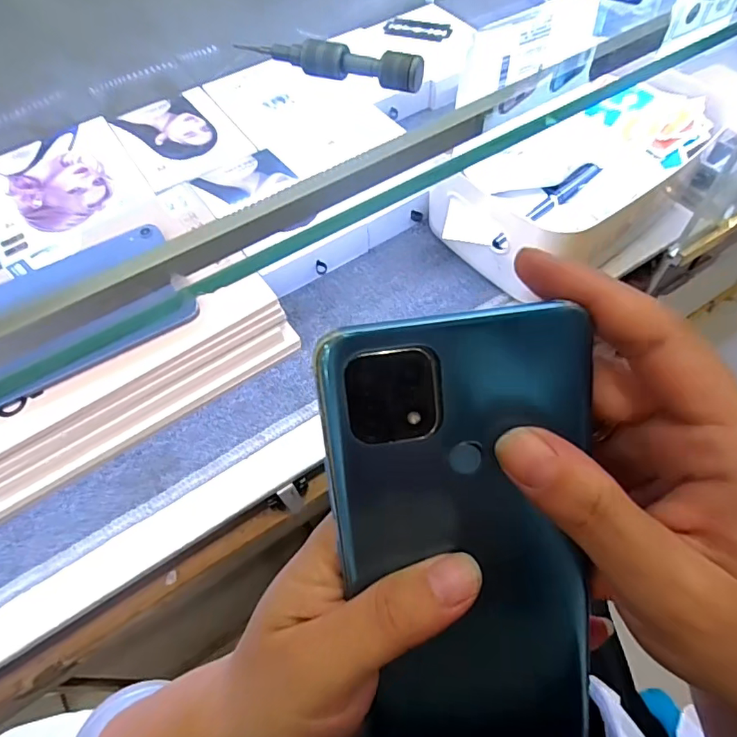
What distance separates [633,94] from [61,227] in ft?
2.13

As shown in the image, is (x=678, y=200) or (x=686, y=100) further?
(x=678, y=200)

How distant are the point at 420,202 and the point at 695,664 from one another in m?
0.53

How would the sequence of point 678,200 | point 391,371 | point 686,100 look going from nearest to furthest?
point 391,371 < point 686,100 < point 678,200

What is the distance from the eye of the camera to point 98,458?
1.494ft

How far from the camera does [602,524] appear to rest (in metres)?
0.12

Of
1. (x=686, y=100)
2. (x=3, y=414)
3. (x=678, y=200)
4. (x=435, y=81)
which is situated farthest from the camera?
(x=435, y=81)

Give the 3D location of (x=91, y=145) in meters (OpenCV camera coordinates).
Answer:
(-0.346, -0.279, 0.625)

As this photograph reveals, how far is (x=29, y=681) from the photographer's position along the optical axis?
0.45 metres

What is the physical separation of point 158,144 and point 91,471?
412 mm

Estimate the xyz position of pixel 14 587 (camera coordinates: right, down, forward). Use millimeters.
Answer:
(-291, 180, 411)

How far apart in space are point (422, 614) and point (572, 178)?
1.629 feet

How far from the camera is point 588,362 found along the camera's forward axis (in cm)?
13.7

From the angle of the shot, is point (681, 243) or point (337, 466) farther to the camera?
point (681, 243)

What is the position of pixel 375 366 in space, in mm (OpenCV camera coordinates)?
(2, 0, 129)

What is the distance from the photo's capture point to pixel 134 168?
59.8cm

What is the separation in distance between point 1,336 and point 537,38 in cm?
50.4

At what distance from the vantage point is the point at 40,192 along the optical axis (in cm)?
58.0

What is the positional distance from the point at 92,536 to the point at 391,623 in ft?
1.28

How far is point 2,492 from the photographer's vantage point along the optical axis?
420mm

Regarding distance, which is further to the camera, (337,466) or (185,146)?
(185,146)

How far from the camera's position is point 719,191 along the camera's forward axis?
57.2cm

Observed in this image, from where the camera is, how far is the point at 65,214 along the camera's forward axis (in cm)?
56.0
